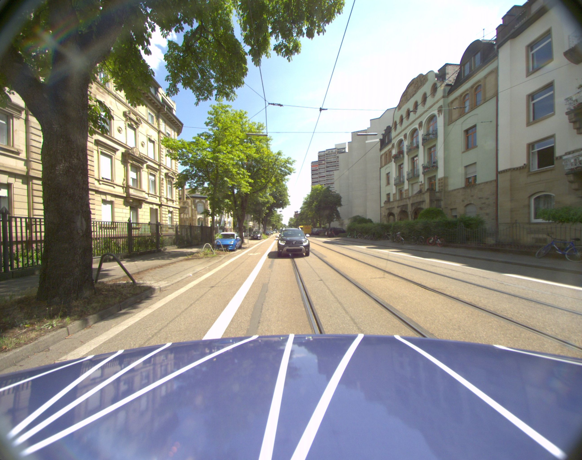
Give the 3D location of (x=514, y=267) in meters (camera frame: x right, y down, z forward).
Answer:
(8.96, 1.41, 8.25)

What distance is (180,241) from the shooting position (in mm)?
17282

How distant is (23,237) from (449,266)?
1563 centimetres

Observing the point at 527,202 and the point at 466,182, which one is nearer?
the point at 527,202

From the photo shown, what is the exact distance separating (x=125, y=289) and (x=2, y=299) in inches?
105

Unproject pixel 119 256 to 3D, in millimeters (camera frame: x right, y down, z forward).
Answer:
(-9016, 1252, 10694)

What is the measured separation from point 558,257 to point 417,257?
5.02 m

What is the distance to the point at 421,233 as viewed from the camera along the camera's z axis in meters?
17.0

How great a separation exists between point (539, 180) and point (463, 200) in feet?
19.0

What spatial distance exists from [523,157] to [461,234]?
7.31m

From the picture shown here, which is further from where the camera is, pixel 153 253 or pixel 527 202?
pixel 527 202

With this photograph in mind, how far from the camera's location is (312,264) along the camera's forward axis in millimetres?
9653

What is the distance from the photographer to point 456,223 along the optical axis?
638 inches

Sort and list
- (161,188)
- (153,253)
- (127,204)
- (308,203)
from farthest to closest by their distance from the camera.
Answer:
(308,203) > (161,188) > (127,204) > (153,253)

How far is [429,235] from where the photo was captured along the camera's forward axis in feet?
53.4

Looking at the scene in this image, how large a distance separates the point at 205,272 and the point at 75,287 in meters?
4.85

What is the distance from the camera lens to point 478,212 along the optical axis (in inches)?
721

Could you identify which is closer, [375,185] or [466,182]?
[466,182]

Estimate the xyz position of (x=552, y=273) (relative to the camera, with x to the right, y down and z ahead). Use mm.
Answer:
(9086, 1436, 7132)

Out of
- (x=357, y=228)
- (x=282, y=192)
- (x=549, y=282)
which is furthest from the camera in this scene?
(x=282, y=192)

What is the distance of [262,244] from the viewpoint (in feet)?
76.8

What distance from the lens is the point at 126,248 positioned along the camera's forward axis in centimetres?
1124

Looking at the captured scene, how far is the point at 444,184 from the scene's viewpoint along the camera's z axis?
70.5 feet
